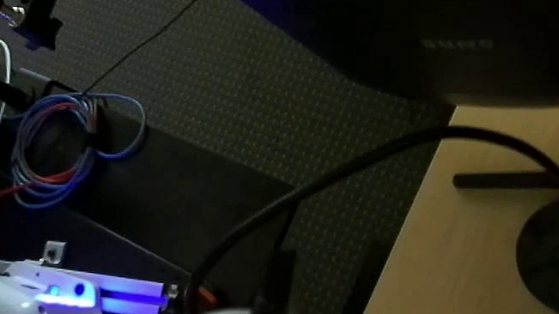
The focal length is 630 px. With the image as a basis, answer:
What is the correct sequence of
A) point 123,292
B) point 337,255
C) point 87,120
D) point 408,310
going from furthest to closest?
1. point 337,255
2. point 87,120
3. point 123,292
4. point 408,310

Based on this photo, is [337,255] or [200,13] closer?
[337,255]

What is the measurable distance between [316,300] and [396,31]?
3.985ft

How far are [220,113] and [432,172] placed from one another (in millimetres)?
1206

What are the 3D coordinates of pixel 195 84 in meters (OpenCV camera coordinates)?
(-0.242, -0.211, 1.914)

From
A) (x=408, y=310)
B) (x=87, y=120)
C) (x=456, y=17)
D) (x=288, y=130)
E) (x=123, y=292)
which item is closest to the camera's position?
(x=456, y=17)

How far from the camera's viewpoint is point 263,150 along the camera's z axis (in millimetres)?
1737

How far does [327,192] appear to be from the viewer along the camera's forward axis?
1587 mm

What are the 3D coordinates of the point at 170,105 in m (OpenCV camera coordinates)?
(-0.316, -0.151, 1.928)

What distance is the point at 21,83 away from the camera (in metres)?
1.057

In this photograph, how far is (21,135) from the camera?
0.998m

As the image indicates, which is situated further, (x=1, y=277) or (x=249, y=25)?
(x=249, y=25)

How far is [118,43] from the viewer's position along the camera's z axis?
2.098 m

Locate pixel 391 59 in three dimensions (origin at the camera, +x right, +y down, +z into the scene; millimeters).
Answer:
(77, -66, 427)

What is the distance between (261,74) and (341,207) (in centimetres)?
49.1

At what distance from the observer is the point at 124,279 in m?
0.803

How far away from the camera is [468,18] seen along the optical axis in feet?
1.106

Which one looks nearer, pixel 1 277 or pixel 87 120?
pixel 1 277

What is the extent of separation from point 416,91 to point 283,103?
49.94 inches

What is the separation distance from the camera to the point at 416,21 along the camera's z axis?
35.4 centimetres

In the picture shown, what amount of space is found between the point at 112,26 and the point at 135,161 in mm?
1321

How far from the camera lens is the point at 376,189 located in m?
1.522

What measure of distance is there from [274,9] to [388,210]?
115.3cm
